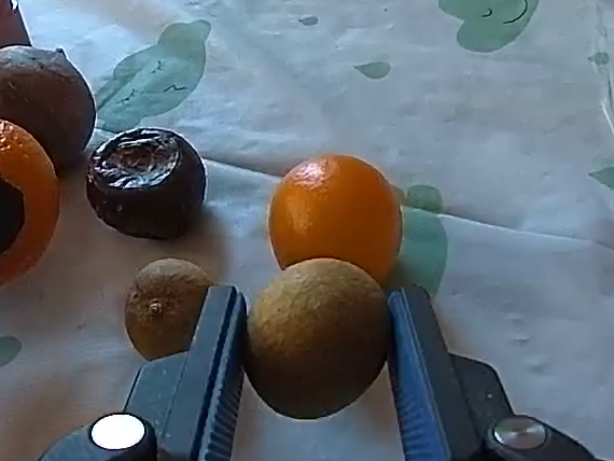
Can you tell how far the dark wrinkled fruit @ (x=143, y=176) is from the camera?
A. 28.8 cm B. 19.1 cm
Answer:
B
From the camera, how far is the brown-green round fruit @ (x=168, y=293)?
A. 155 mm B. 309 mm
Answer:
A
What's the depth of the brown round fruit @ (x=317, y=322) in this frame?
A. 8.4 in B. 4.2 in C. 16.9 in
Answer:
B
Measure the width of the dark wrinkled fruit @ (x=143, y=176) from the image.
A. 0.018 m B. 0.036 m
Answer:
B
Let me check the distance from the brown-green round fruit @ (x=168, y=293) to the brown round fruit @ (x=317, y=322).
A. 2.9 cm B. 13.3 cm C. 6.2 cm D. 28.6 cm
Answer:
C
